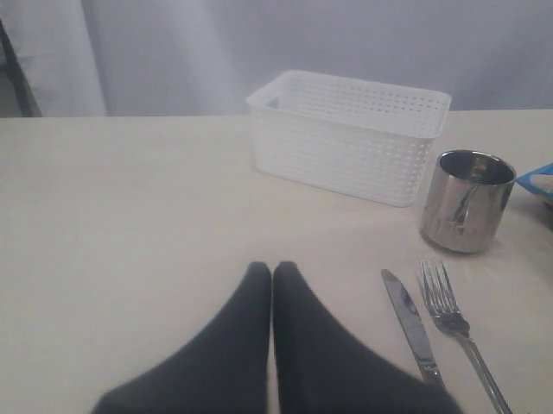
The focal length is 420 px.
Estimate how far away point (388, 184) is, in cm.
46.7
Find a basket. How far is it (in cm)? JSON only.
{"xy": [346, 129], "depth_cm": 44.4}
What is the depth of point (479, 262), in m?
0.41
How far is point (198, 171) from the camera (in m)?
0.54
